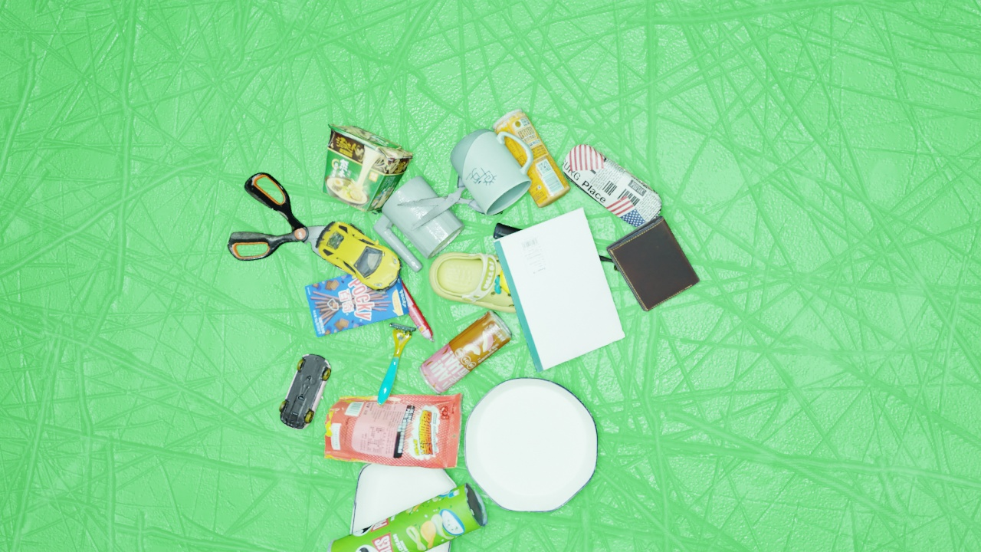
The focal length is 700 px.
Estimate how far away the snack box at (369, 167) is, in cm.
108.0
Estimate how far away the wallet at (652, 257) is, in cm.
104.5
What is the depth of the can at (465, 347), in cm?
108.2
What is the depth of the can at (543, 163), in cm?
106.6
